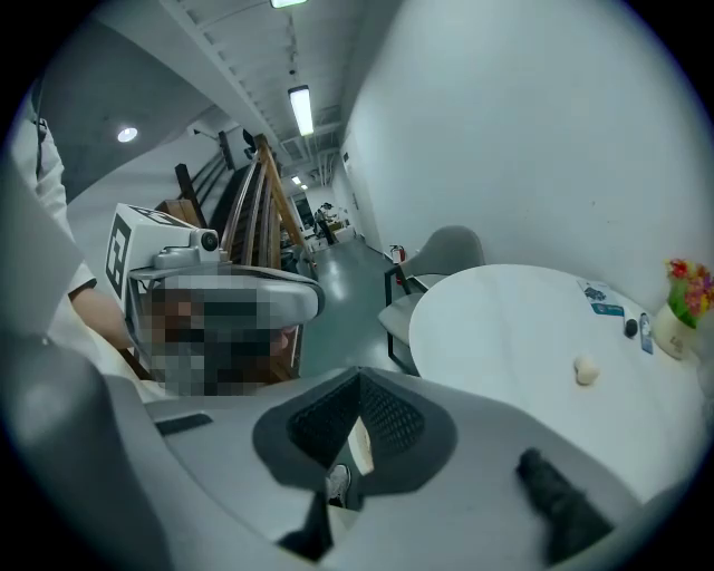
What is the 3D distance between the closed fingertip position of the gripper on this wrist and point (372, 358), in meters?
1.218

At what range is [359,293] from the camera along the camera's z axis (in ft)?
6.775

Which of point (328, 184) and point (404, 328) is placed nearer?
point (404, 328)

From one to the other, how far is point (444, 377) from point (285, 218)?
2.657 metres

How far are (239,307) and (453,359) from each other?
33.6 centimetres

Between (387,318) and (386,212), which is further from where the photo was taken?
(386,212)

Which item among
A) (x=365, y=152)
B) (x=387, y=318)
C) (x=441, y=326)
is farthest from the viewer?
(x=365, y=152)

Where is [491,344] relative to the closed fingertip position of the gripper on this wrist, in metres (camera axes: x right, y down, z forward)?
(0.261, 0.064, 0.168)

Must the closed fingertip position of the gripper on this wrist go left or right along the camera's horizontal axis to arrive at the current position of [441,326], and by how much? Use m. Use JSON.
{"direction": "right", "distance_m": 0.186}

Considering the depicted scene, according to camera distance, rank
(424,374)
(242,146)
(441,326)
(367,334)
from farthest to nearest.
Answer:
(242,146), (367,334), (441,326), (424,374)

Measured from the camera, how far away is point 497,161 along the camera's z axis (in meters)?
0.474

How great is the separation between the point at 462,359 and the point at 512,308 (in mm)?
197

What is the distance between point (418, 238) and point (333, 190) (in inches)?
144.24

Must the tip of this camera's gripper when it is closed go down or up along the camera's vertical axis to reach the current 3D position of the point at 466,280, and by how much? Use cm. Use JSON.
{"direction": "up", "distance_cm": 6.6}

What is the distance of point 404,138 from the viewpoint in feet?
3.285

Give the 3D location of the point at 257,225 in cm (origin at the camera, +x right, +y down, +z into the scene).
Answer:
(-99.1, -55.7, 139.5)

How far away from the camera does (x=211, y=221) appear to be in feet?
7.346

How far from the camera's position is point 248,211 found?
1.261 metres

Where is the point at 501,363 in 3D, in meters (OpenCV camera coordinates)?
(0.250, 0.141, 0.236)

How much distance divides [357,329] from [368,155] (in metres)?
2.018

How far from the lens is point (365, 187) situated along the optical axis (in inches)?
93.51

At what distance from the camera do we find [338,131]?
2479 millimetres

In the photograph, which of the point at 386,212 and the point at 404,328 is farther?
the point at 386,212

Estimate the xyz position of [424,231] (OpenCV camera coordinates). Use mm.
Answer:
(506, -434, 1292)

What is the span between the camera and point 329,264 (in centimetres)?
324.3

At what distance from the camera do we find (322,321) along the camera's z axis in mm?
1750

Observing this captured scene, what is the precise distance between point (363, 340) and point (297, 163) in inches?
170.39
